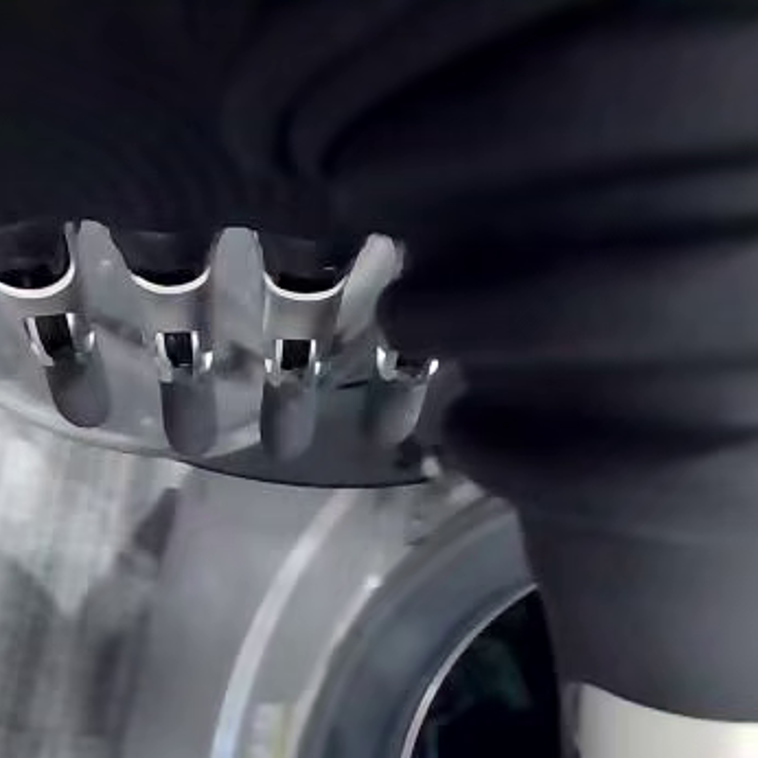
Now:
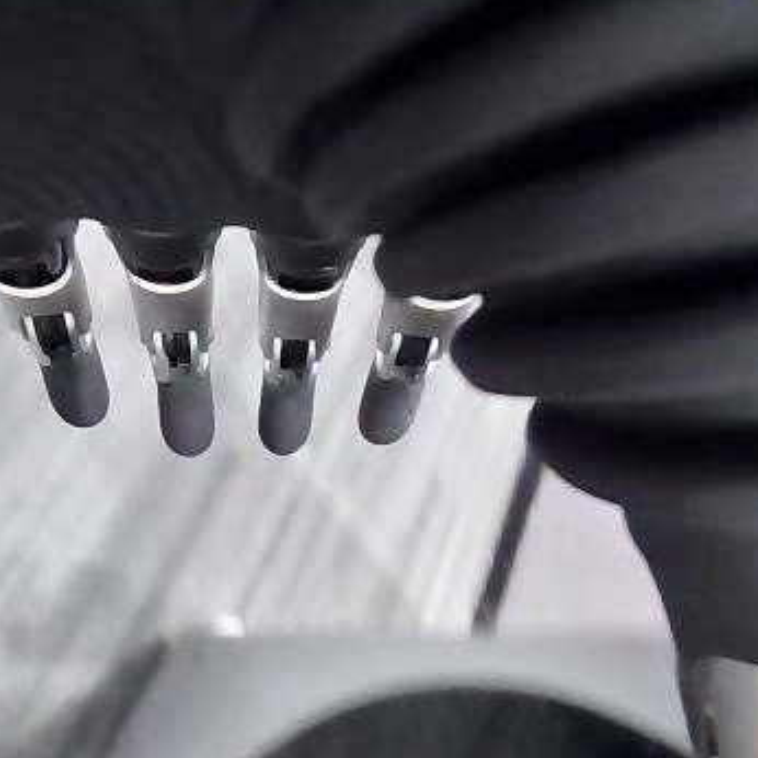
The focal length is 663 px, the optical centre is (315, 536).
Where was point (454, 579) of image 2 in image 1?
hidden
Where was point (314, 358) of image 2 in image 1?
on the gripper
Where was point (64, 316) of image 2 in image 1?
on the gripper
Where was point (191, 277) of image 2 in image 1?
on the gripper
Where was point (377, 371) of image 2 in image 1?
on the gripper
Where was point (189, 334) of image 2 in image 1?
on the gripper
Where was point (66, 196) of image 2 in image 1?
on the gripper
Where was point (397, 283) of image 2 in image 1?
on the gripper
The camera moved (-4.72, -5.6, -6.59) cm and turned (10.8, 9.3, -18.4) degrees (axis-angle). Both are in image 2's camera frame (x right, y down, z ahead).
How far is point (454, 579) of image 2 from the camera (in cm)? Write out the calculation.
Same point in image 1: hidden, so can't triangulate
Estimated depth ≈ 115.1 cm
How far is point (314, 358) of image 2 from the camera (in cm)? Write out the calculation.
Same point in image 1: it moves with the camera, so can't triangulate
Estimated depth ≈ 15.0 cm
